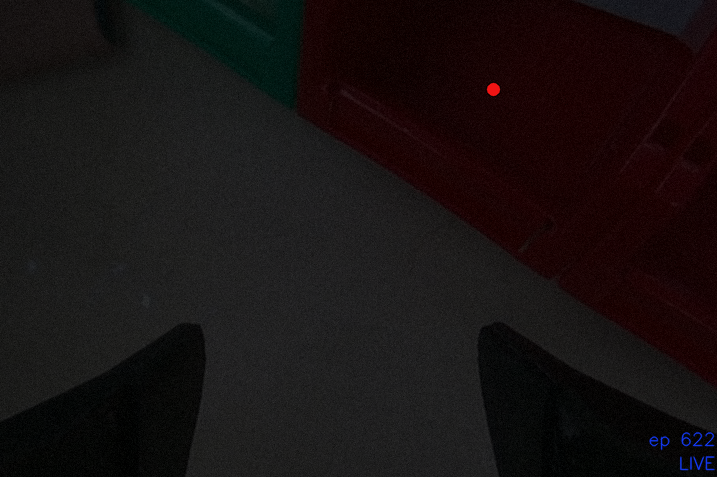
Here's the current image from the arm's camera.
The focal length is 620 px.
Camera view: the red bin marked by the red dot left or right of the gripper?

Hmm, right.

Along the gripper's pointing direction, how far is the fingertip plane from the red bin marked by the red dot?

Approx. 13.7 centimeters.

